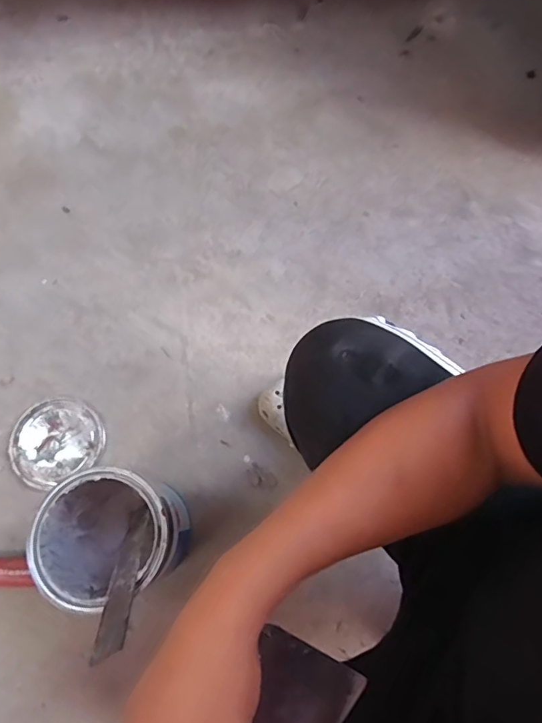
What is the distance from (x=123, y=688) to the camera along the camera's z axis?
0.669 meters

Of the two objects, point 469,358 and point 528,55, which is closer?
point 469,358

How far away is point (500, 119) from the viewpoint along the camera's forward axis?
1007 mm

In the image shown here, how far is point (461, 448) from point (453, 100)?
39.39 inches

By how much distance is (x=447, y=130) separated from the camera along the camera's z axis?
1.019 meters

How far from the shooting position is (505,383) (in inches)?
12.02

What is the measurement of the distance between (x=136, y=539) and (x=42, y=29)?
1119mm

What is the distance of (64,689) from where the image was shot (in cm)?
69.0

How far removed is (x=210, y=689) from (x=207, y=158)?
3.073 feet

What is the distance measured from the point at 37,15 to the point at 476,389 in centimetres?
130.8

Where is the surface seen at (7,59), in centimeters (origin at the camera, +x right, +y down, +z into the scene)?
(-57.8, -66.2, 103.5)

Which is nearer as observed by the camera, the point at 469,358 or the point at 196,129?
the point at 469,358

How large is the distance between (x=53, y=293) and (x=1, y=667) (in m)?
0.606

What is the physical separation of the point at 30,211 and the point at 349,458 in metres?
0.891

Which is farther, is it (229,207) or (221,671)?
(229,207)

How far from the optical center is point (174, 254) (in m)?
0.911

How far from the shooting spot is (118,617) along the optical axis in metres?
0.498

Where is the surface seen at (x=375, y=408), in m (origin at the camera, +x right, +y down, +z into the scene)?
(0.080, 0.036, 0.363)

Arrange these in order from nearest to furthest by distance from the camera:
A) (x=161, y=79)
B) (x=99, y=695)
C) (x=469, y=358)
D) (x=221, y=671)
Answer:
(x=221, y=671), (x=99, y=695), (x=469, y=358), (x=161, y=79)

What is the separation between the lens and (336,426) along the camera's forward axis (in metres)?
0.375

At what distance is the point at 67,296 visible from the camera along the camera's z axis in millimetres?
878

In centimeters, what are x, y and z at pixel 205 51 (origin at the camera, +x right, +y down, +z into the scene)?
(-14.6, -68.3, 104.1)

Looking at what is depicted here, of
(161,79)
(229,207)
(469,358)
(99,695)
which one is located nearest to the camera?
(99,695)
